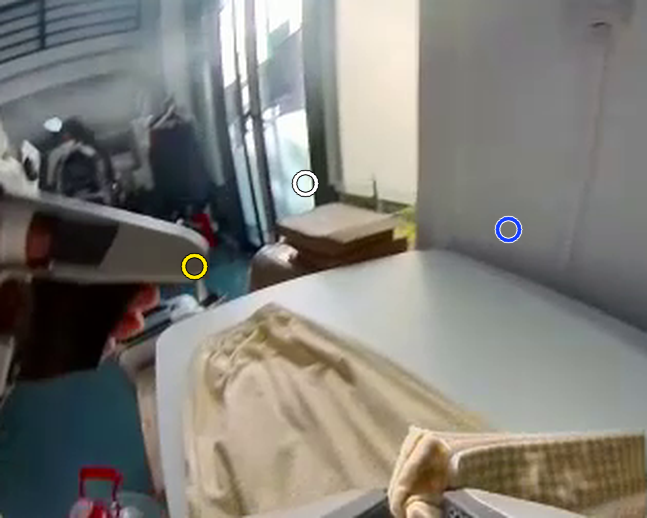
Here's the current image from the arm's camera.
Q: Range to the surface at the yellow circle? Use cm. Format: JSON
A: {"answer_cm": 17.5}
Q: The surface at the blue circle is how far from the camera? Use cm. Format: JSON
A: {"answer_cm": 55.4}
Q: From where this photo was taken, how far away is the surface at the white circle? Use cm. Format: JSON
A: {"answer_cm": 182.3}
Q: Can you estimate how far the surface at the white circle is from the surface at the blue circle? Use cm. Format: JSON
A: {"answer_cm": 139.4}
